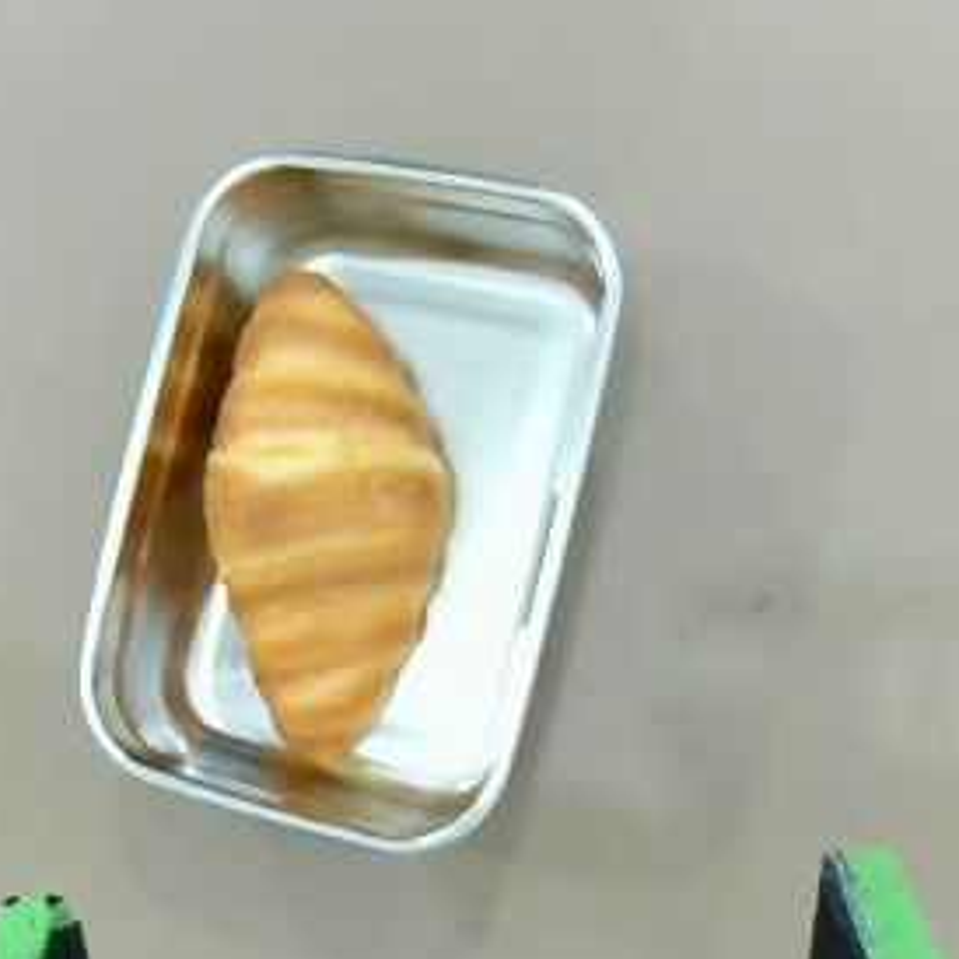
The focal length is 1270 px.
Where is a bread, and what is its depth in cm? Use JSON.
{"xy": [330, 481], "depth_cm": 35.0}
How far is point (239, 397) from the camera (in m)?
0.366
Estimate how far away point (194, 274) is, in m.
0.353
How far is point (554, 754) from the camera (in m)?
0.380
